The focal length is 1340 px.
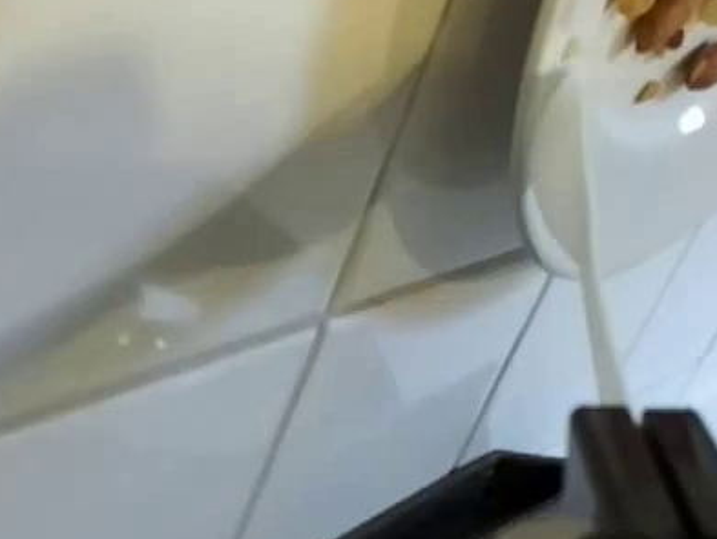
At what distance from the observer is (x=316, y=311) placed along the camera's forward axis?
0.963ft

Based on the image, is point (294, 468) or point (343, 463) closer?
point (294, 468)

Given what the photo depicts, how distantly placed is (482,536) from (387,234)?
15.3 cm

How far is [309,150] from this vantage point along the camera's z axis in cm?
25.5

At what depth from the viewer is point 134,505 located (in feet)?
0.920

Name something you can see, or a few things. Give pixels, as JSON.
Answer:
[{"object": "thin white handle", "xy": [597, 306]}]

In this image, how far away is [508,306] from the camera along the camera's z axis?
38.2 cm

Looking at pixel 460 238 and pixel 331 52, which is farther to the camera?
pixel 460 238

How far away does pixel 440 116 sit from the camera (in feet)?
0.935

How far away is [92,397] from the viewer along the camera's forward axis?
24.6 cm

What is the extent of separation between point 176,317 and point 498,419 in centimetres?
20.3

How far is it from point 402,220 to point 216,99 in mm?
85

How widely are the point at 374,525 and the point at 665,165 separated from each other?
134 mm

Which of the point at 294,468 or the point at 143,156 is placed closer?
the point at 143,156

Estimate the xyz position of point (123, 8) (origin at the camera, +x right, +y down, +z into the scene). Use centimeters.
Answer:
(-3.4, -3.7, 19.6)

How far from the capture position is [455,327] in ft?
1.181

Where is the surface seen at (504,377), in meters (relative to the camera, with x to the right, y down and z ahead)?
(0.045, 0.034, 0.413)

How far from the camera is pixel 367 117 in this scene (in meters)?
0.264
